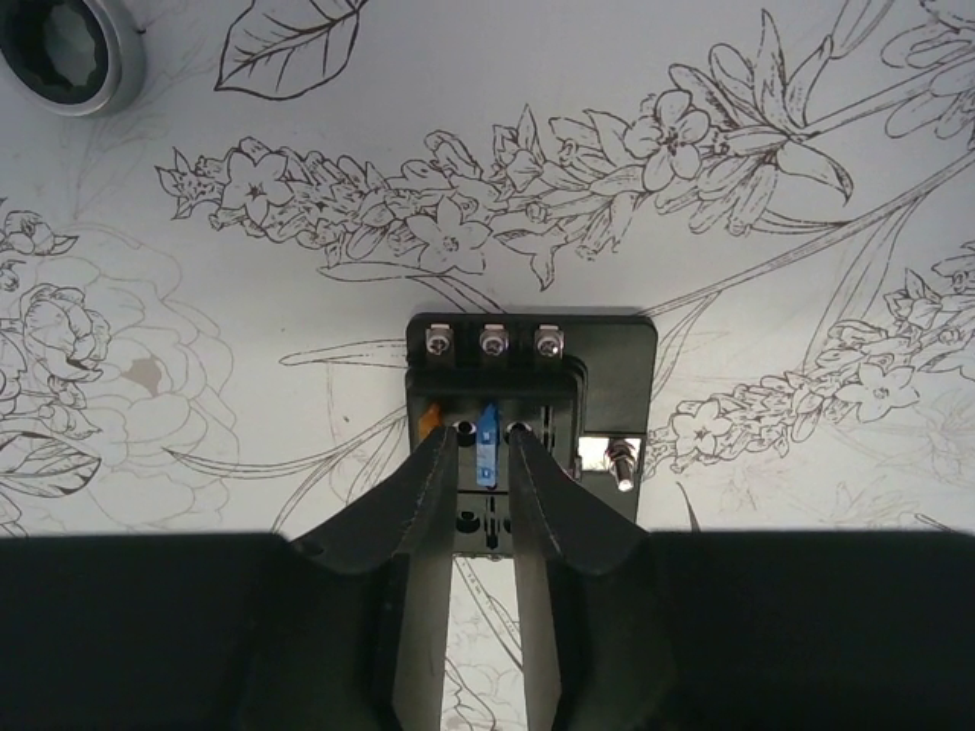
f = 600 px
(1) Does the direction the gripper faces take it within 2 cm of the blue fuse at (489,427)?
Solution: Yes.
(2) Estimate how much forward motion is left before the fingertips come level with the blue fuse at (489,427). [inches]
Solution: 0.3 in.
